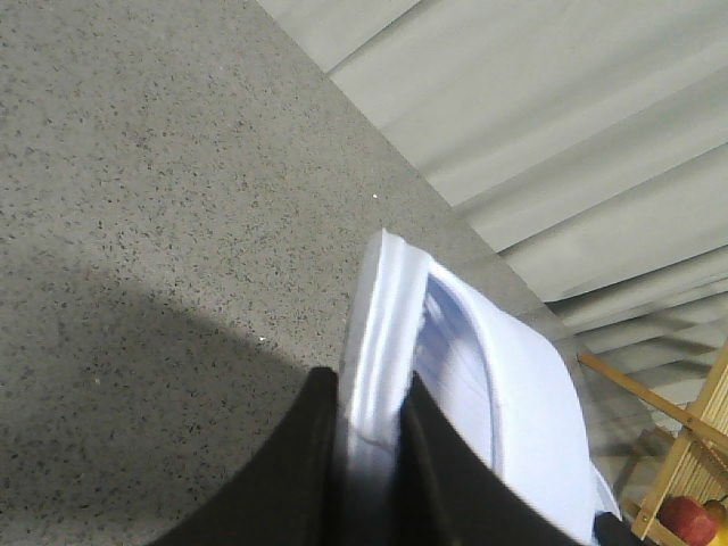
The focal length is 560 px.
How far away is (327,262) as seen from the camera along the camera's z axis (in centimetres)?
44.7

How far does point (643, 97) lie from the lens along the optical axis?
0.599m

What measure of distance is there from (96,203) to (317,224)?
7.62 inches

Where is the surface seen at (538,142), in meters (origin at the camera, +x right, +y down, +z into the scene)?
(0.202, -0.125, 0.655)

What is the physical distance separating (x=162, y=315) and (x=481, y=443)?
0.209 m

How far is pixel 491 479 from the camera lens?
7.7 cm

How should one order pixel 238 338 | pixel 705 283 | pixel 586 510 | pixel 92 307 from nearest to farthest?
pixel 586 510 → pixel 92 307 → pixel 238 338 → pixel 705 283

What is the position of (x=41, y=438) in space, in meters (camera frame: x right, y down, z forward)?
(-0.131, 0.076, 0.230)

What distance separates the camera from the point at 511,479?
0.401ft

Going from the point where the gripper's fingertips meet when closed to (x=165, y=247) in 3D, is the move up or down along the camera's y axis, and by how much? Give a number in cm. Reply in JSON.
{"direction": "up", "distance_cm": 3.5}

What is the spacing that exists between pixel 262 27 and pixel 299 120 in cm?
9.0

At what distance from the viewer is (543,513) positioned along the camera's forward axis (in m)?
0.124

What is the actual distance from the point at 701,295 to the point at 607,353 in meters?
0.212

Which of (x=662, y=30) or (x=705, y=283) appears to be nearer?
(x=662, y=30)

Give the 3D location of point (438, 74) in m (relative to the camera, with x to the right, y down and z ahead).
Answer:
(0.076, -0.181, 0.580)

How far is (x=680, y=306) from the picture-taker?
3.232 feet

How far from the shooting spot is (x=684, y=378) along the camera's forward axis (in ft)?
3.770

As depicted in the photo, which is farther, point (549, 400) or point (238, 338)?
point (238, 338)

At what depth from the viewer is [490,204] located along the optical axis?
770 mm

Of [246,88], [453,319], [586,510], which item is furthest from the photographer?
[246,88]

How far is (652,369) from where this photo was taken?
3.716 ft

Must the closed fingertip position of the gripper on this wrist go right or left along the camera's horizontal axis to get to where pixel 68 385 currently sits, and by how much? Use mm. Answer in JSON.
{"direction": "left", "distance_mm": 129}

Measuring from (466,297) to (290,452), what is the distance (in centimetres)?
8.2

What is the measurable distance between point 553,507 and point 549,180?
2.131 ft

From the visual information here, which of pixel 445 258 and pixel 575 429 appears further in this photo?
pixel 445 258

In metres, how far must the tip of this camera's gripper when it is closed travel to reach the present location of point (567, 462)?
0.056

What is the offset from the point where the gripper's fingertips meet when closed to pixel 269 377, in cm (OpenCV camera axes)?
(-5.9, 4.5, 23.0)
